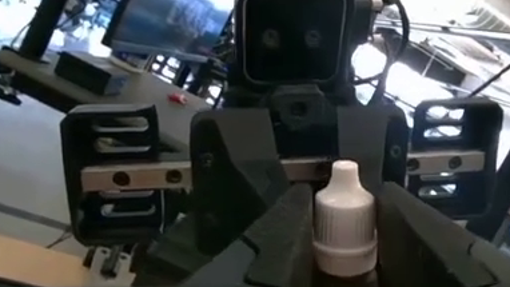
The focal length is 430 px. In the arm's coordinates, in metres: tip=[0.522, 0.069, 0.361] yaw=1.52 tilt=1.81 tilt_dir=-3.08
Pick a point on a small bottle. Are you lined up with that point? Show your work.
Small bottle: pixel (346, 216)
Spot straight below the gripper: (341, 197)
Gap right in the picture ≈ 0.001 m
Gap up in the picture ≈ -0.012 m
Picture right, in the arm's axes = (cos(yaw), sin(yaw)) = (cos(1.52), sin(1.52)) = (0.051, 0.999)
Picture up, in the arm's axes = (-sin(yaw), cos(yaw)) = (-0.999, 0.051)
Move = gap right × picture right + gap up × picture up = 0.001 × (0.051, 0.999) + (-0.012) × (-0.999, 0.051) = (0.012, 0.000) m
Target = tip + move = (0.522, 0.069) + (0.012, 0.000) = (0.534, 0.069) m
Distance to move = √(0.012² + 0.000²) = 0.012 m
Lined up (within 0.02 m)? 0.012 < 0.02, so yes
